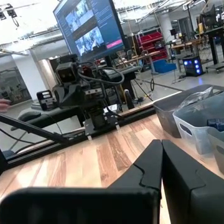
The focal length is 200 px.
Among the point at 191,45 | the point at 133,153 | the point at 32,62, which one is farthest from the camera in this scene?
the point at 32,62

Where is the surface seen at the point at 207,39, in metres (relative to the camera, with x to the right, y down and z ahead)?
(2.116, -1.615, 4.202)

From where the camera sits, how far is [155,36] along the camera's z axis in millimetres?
4884

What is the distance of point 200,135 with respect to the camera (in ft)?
1.210

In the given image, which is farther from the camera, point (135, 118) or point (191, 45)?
point (191, 45)

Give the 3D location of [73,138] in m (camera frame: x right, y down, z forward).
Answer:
(-0.136, 0.099, 0.762)

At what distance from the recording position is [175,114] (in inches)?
19.05

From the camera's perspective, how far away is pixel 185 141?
0.486m

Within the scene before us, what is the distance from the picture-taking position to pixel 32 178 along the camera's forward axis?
61.3 centimetres

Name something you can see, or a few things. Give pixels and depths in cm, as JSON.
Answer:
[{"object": "tubes", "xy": [223, 124], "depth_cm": 43.9}]

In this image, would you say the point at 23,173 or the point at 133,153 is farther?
the point at 23,173

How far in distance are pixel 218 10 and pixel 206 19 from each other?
1.109 ft

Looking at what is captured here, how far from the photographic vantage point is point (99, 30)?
3.745 ft

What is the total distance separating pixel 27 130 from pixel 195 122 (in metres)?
0.556

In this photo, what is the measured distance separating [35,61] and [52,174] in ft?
15.427

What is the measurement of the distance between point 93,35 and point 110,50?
16.7cm

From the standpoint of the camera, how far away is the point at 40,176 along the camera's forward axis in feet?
1.996

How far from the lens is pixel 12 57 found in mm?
4738
